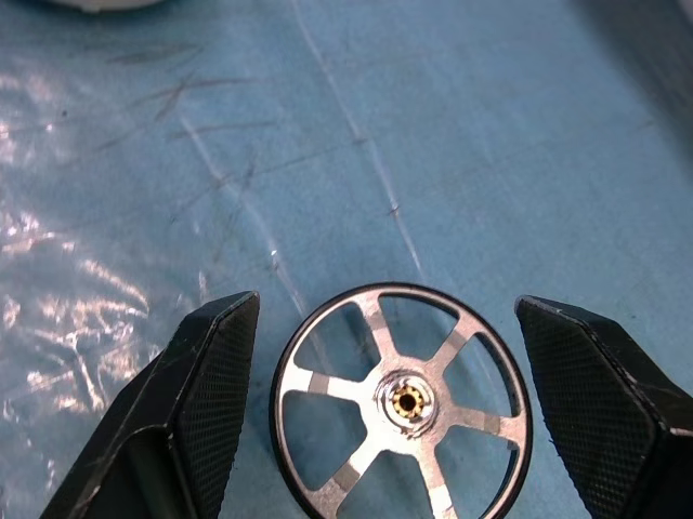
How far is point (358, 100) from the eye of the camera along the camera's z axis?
207mm

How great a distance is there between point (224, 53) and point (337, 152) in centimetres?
6.5

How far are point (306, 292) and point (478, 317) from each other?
6.1cm

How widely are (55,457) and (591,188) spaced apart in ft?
0.939

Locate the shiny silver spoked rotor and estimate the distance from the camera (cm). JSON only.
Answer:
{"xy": [403, 403], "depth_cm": 11.8}

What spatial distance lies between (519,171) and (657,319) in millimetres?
113

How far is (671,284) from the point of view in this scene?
9.96 inches

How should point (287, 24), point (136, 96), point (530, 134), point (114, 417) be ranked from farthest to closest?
point (530, 134)
point (287, 24)
point (136, 96)
point (114, 417)

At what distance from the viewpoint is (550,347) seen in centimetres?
9.0

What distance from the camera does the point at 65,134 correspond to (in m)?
0.149

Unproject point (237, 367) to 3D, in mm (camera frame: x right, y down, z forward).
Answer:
(-21, 21, 87)

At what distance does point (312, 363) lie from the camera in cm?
14.7

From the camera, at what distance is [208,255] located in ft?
0.499

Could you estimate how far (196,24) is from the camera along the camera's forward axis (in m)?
0.183

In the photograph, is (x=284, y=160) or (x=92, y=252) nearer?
(x=92, y=252)

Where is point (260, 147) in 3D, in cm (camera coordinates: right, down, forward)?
(-3.3, -4.7, 17.5)

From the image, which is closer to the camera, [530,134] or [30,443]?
[30,443]

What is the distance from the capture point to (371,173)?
194 millimetres
